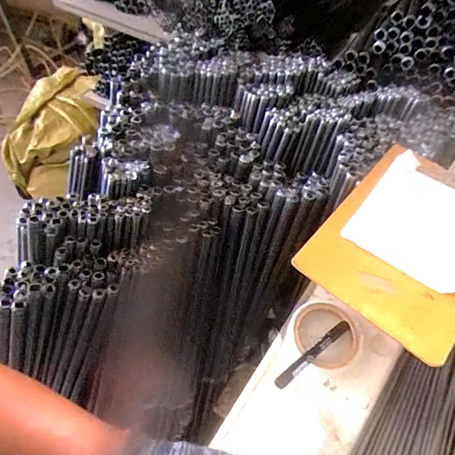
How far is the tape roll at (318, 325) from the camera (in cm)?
50.0
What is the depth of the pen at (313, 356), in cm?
47.8
